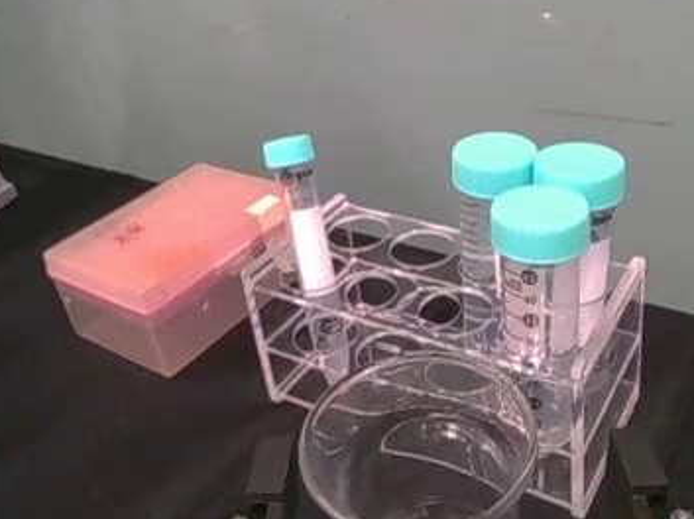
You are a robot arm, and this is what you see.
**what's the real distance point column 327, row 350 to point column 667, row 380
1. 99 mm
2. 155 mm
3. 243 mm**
2.

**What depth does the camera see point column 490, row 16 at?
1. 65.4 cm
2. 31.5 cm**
1.

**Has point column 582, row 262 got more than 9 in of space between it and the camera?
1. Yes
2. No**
1.

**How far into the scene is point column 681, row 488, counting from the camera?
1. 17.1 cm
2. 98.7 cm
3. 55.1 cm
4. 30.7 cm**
4.

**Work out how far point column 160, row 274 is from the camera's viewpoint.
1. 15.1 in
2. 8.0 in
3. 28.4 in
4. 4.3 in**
1.

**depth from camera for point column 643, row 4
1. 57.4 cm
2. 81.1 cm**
1.

